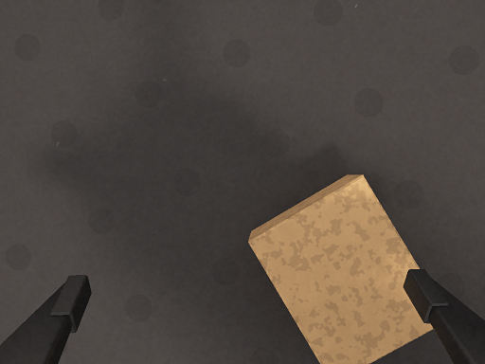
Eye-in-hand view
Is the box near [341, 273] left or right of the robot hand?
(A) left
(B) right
(B) right
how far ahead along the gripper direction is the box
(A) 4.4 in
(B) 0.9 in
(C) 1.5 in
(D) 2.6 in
(B) 0.9 in
